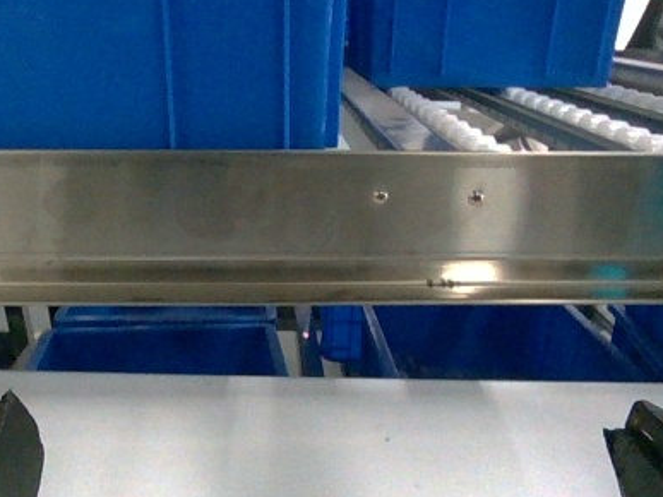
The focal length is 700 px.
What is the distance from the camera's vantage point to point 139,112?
1.299 feet

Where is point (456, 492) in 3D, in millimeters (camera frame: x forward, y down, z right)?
(431, 153, 78)

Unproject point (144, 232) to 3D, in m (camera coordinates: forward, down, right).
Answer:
(0.413, -0.010, -0.114)

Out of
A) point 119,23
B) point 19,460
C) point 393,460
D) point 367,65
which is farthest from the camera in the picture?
point 367,65

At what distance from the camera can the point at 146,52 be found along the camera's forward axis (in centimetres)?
38.2

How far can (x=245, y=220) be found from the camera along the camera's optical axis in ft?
1.366

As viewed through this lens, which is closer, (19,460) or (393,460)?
(19,460)

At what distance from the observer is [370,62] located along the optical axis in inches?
36.15

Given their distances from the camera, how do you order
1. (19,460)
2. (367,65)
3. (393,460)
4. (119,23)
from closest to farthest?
(19,460) < (119,23) < (393,460) < (367,65)

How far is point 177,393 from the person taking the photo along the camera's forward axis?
0.490 meters

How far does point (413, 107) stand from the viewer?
2.617 feet

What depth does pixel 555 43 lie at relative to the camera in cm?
93.3

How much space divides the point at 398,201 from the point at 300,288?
0.083 m

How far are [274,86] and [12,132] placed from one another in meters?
0.157

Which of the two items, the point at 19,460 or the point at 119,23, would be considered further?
the point at 119,23

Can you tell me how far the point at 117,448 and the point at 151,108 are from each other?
0.220 metres

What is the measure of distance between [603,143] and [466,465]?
0.392 meters

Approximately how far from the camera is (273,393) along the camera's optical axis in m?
0.498

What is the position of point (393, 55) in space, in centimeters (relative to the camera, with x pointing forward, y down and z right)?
(90.8, -24.8, 7.7)

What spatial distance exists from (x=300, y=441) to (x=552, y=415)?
0.601 feet

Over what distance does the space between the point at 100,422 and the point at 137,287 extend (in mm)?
105

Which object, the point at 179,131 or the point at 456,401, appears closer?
the point at 179,131

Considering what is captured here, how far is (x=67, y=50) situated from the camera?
0.379 metres
